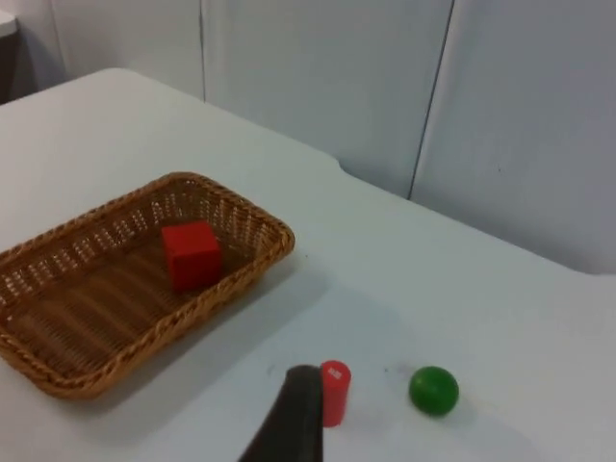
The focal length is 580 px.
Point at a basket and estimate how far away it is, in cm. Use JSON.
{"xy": [90, 307], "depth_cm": 59.4}
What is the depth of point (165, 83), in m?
1.04
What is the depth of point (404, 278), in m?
0.69
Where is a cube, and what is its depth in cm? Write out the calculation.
Pixel: (193, 252)
Edges: (188, 223), (199, 288)
Span in the image = sqrt((199 - 188)**2 + (288 - 223)**2) = 66 px
True span ~ 6.9 cm
Distance = focal length * true span / span in the image = 580 * 6.9 / 66 = 60.6 cm
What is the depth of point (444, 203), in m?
0.82
